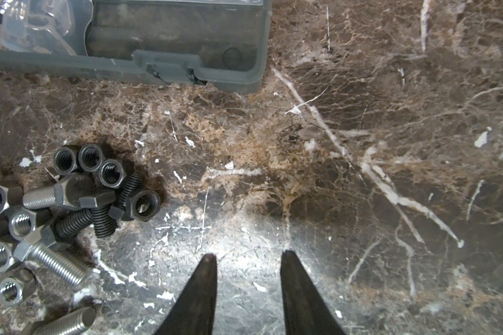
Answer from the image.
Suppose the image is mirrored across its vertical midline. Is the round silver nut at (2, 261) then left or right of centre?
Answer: right
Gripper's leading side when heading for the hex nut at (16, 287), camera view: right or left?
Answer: left
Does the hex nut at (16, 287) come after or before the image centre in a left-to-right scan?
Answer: before
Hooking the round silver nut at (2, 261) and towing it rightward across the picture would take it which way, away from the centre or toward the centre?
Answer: toward the centre
